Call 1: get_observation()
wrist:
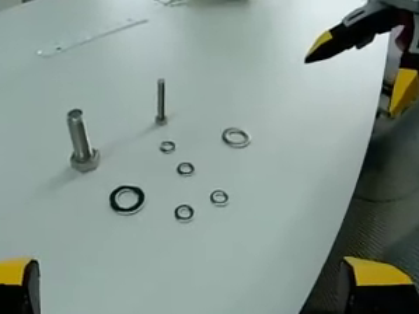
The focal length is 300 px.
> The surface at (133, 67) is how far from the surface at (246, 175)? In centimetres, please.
~29.5 cm
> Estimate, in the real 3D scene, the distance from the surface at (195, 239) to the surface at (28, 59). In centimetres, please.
~49.6 cm
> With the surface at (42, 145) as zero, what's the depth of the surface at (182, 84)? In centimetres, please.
~13.5 cm
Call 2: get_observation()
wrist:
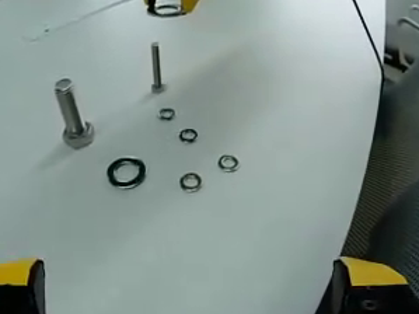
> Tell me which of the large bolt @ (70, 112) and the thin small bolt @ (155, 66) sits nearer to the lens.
The large bolt
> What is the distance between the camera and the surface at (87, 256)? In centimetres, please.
~19.8 cm
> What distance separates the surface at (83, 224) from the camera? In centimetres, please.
~21.6 cm
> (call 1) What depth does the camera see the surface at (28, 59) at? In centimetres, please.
~49.1 cm
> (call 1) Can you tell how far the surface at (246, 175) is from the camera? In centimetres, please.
~32.7 cm
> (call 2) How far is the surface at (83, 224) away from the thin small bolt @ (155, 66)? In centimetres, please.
~19.5 cm
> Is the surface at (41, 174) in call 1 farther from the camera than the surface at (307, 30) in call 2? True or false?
False
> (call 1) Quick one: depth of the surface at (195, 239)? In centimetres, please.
~26.0 cm
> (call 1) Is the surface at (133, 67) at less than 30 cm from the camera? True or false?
False
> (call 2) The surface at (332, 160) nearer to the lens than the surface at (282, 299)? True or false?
False
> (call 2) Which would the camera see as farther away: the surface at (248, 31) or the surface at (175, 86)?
The surface at (248, 31)
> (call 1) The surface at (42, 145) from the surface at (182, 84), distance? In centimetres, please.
~23.4 cm
